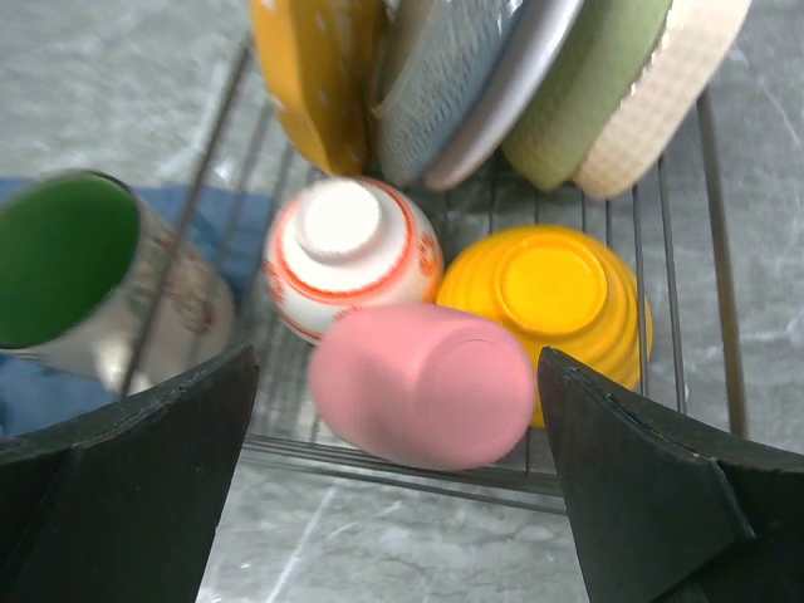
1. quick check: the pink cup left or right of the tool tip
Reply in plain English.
The pink cup lies to the gripper's right.
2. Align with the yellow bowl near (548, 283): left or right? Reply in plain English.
From the hand's current position, the yellow bowl near (548, 283) is to the right.
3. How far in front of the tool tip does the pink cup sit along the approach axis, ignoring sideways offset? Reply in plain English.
Only counting the approach direction, the pink cup is forward of the fingertip plane by 1.2 cm.
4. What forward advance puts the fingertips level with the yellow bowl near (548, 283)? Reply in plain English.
Projected onto the approach axis, the distance from the fingertips to the yellow bowl near (548, 283) comes to 8.7 cm.
